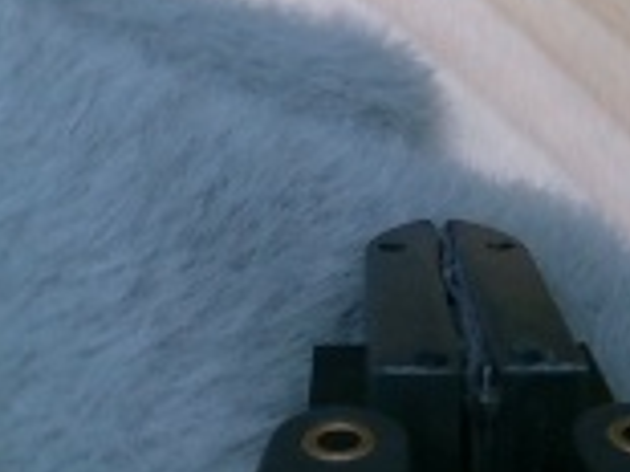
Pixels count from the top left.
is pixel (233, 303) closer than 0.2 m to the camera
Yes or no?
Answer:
Yes.
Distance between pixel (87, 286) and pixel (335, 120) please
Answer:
0.039 m.
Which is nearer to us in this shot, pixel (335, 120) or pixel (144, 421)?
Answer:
Pixel (144, 421).
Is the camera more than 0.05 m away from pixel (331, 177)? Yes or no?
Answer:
Yes.
